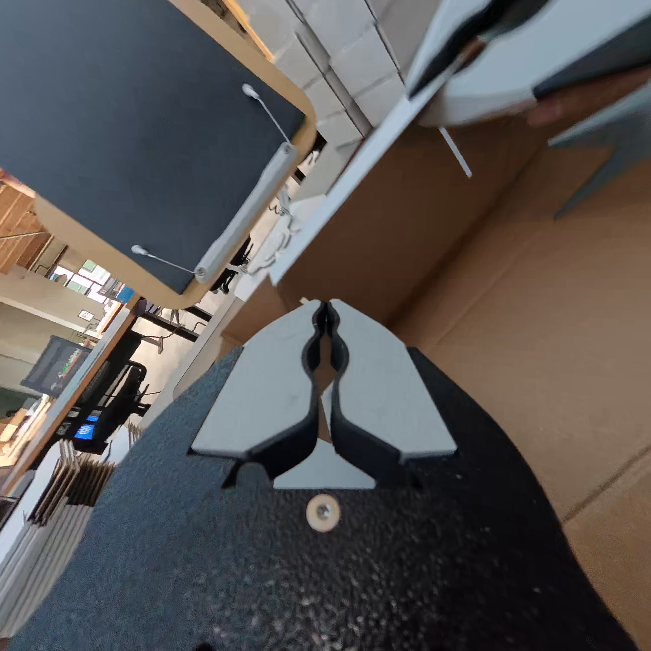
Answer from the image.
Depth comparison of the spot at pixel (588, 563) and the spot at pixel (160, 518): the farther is the spot at pixel (588, 563).
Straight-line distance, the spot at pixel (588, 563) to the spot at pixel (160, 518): 6.0 inches.
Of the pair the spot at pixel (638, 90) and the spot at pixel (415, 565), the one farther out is the spot at pixel (638, 90).
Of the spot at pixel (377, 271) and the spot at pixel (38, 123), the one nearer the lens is the spot at pixel (377, 271).
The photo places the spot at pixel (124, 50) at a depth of 13.0 inches.
